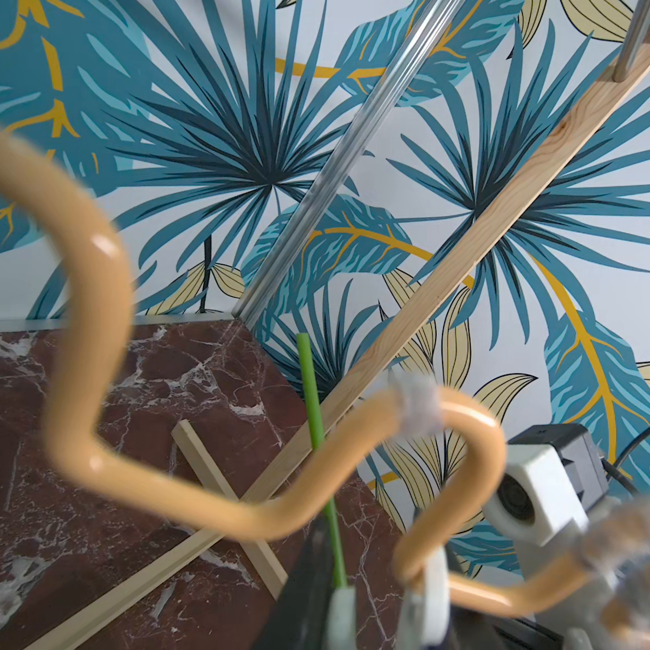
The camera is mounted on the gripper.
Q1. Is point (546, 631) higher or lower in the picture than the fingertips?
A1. lower

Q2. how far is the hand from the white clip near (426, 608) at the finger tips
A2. 3.1 cm

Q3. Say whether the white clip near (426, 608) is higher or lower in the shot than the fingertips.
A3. lower

